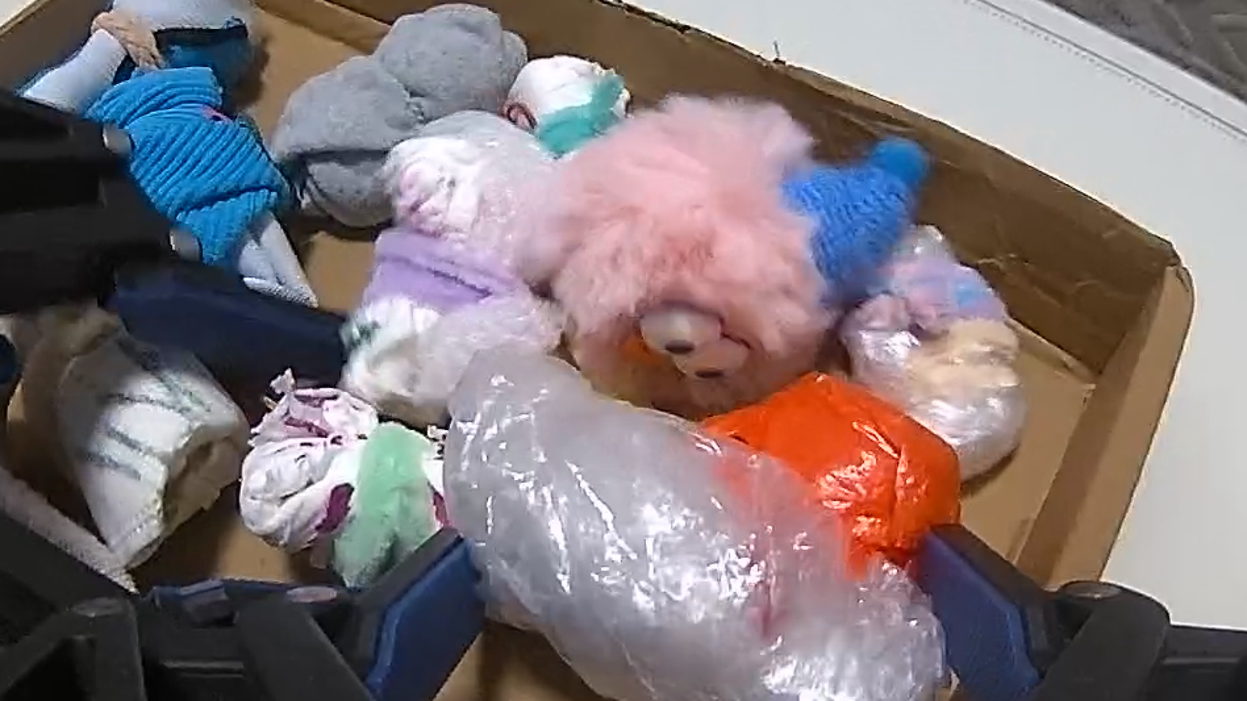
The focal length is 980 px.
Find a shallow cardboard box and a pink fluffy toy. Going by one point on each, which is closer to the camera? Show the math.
Shallow cardboard box: at (1099, 293), depth ≈ 19.5 cm
Pink fluffy toy: at (696, 251), depth ≈ 17.1 cm
Compare the depths: 17.1 < 19.5
Closer: pink fluffy toy
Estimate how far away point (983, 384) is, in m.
0.180
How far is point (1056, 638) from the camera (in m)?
0.097
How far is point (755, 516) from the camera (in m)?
0.123
